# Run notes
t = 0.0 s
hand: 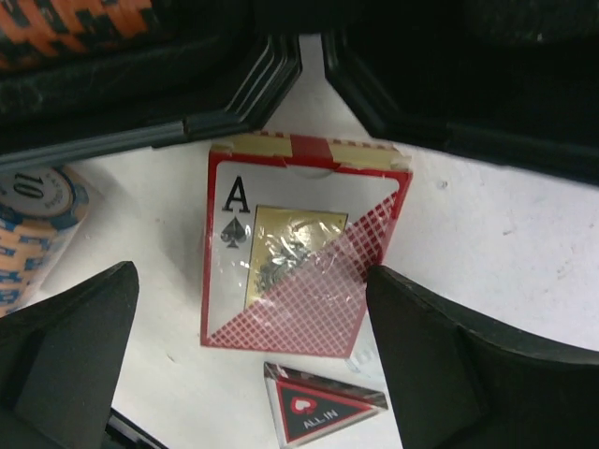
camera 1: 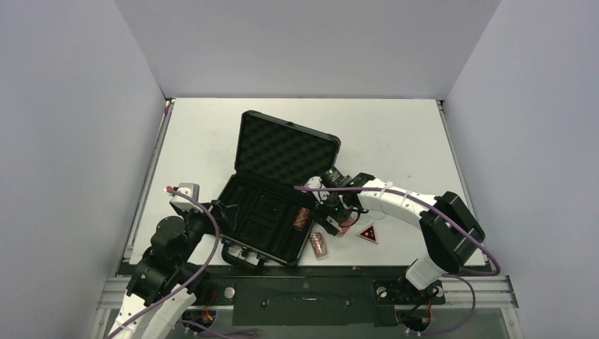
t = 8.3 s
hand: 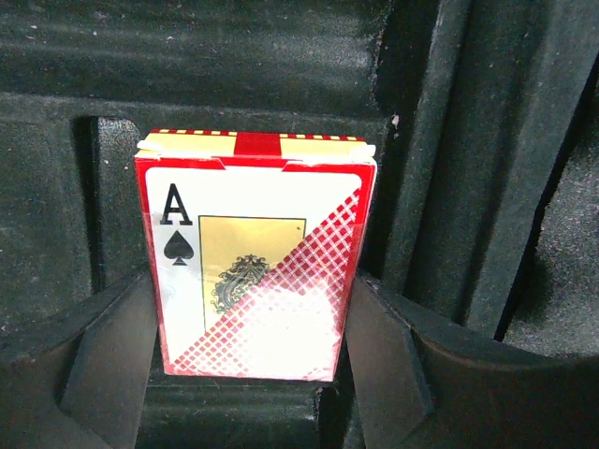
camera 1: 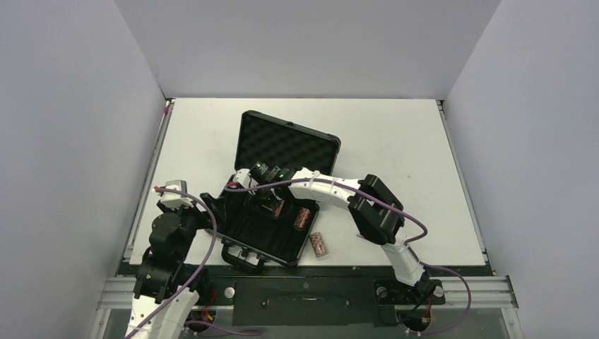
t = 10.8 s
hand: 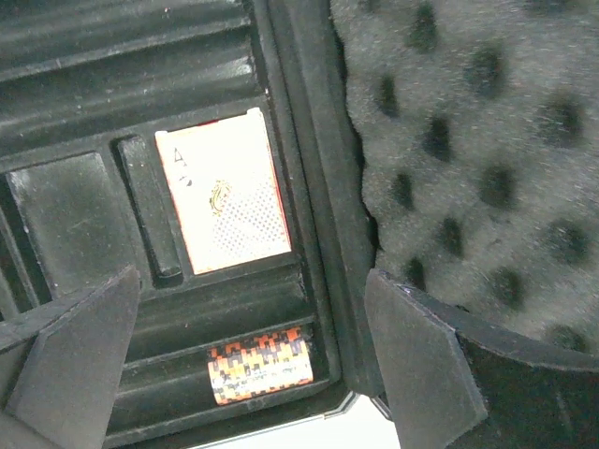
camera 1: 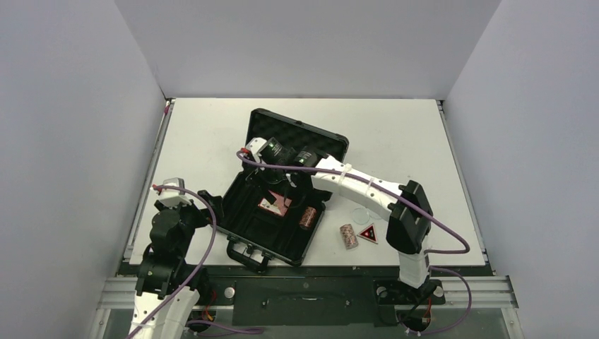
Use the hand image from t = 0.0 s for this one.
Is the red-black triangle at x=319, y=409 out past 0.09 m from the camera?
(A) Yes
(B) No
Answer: A
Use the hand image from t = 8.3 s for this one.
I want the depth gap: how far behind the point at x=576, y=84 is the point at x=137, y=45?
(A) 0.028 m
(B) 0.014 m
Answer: A
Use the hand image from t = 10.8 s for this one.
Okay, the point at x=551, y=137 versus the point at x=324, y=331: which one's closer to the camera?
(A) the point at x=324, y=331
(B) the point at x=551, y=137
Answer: B
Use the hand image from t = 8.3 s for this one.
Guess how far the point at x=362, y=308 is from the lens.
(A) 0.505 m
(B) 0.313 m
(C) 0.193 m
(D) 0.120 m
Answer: D
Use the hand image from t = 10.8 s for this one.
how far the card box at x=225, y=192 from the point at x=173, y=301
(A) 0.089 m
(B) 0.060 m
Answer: A
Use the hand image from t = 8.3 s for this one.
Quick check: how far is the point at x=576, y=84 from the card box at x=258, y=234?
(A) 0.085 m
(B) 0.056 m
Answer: A
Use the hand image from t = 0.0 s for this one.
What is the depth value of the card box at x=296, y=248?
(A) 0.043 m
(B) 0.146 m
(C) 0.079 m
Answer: B
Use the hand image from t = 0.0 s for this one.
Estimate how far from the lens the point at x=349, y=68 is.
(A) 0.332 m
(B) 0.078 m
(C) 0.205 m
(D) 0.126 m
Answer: B
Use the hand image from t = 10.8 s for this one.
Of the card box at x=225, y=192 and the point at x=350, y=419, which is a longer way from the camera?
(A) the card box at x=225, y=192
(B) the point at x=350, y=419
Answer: B
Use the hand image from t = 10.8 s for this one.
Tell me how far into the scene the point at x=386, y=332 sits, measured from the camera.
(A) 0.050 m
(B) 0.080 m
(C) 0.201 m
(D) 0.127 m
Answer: D
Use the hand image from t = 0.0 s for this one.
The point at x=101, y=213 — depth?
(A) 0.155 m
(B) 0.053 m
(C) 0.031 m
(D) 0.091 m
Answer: A
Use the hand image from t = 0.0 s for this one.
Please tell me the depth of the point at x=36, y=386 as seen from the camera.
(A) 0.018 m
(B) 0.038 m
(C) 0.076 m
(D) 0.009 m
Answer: C
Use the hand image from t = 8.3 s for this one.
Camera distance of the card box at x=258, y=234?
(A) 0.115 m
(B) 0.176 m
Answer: A
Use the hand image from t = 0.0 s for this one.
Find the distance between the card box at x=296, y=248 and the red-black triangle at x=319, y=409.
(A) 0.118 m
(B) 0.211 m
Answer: A
